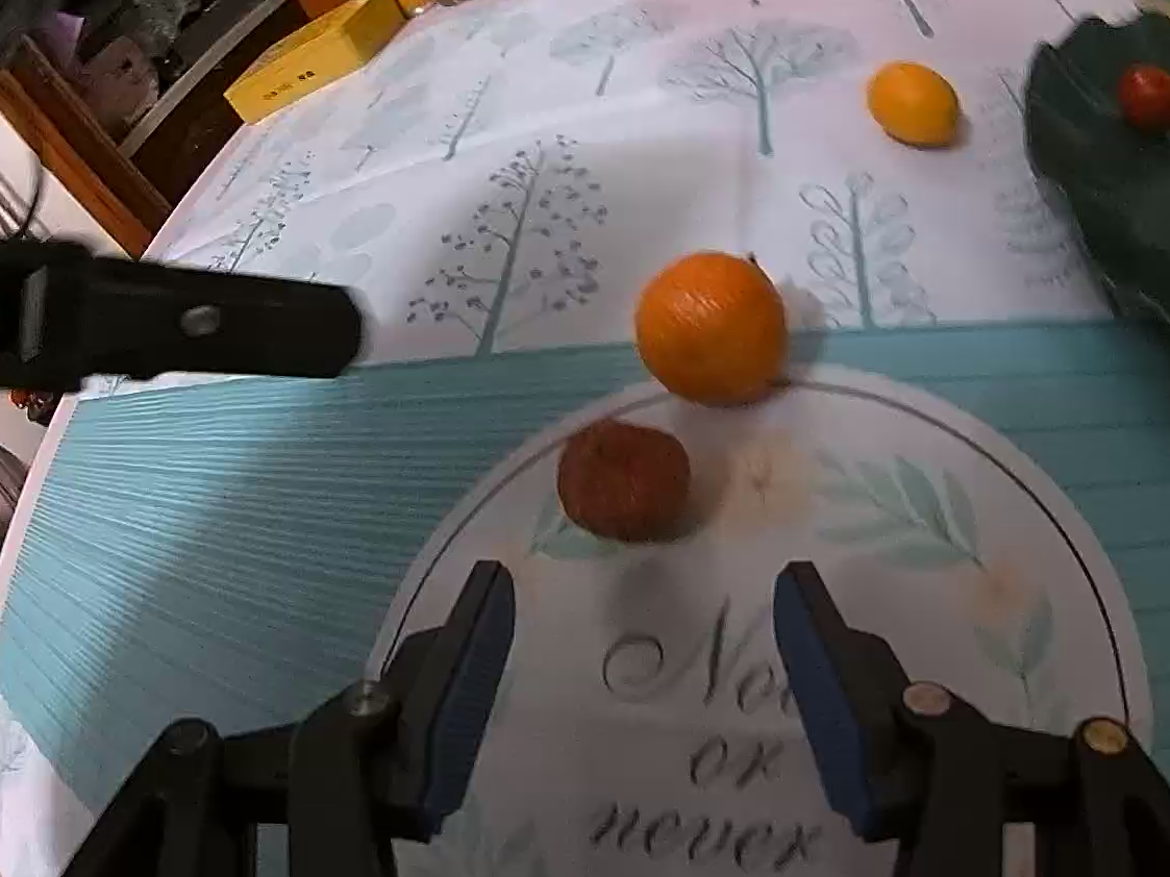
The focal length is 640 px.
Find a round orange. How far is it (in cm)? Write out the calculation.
Location: (712, 326)
Edges: (632, 329), (789, 329)
Size in pixels = 789 − 632 = 157 px
Actual size ≈ 3.9 cm
Depth = focal length × actual size / size in pixels = 640 × 3.9 / 157 = 15.9 cm
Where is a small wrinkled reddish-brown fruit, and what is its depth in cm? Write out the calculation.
Location: (623, 480)
Edges: (556, 474), (692, 487)
Size in pixels = √((692 − 556)² + (487 − 474)²) = 137 px
Actual size ≈ 3.2 cm
Depth = focal length × actual size / size in pixels = 640 × 3.2 / 137 = 14.9 cm
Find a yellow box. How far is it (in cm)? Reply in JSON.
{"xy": [319, 71], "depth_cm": 47.3}
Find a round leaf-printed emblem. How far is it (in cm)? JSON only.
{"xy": [1048, 527], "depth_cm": 12.9}
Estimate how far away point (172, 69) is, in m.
1.023
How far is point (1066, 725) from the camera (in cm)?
10.5
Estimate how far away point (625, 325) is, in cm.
20.3
